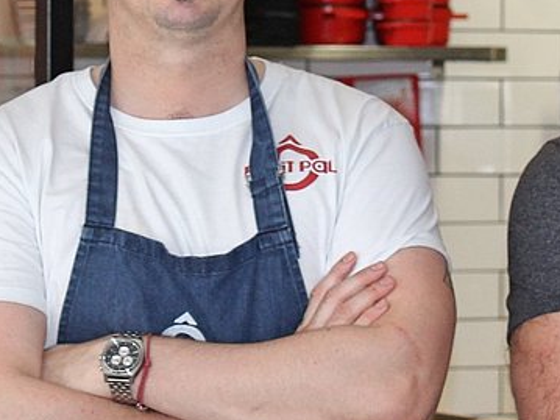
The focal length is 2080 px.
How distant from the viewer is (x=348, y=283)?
2144 millimetres

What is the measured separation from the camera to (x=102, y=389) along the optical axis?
6.81ft

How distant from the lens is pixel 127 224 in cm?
215

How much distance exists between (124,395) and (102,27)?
3300 mm

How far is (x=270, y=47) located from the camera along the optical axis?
562 cm

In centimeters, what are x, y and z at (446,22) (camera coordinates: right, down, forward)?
(47, -53, 587)

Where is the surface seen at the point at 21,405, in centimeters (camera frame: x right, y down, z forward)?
(-26, 19, 206)

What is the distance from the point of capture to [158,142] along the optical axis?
7.24 feet

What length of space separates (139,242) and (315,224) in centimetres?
19

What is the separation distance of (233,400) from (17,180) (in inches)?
13.6

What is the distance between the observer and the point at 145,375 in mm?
2067

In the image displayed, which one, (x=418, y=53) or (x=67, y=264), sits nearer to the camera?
(x=67, y=264)

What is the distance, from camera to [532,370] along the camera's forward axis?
226 centimetres

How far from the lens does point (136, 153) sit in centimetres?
219

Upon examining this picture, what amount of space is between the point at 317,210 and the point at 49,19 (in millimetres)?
1061

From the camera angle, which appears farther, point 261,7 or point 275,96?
point 261,7

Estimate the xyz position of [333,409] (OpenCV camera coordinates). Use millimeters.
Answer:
(53, 199, 2075)

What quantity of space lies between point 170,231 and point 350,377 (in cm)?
24

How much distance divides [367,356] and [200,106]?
33cm

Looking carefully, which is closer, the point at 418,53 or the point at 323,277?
the point at 323,277

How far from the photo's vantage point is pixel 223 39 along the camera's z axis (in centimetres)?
220
